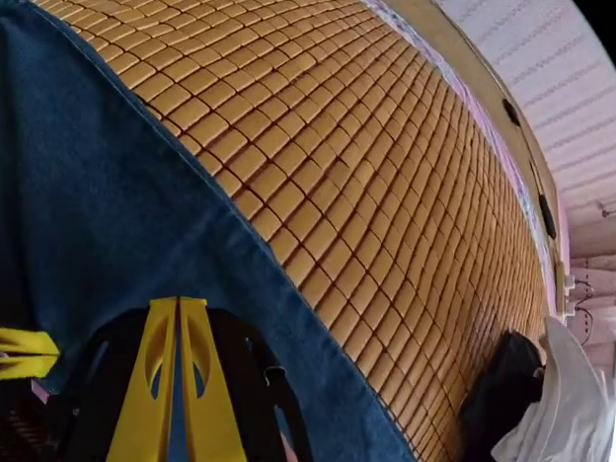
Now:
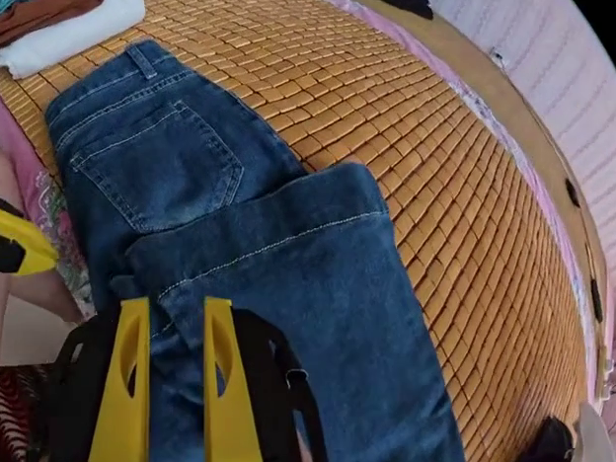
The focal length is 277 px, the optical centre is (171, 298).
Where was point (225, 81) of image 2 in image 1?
[78, 13]
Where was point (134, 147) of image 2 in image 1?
out of view
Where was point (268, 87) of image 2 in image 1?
[127, 10]
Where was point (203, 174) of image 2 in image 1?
[32, 109]
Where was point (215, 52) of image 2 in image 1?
out of view
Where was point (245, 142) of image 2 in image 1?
[80, 65]
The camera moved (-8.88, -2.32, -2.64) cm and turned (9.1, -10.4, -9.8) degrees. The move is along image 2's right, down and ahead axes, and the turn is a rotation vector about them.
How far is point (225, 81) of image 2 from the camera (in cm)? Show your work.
Same point in image 1: (78, 13)
Lens distortion: too large to triangulate
Depth ≈ 32.7 cm
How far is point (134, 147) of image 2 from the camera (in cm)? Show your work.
Same point in image 1: out of view, so can't triangulate
Depth ≈ 26.5 cm
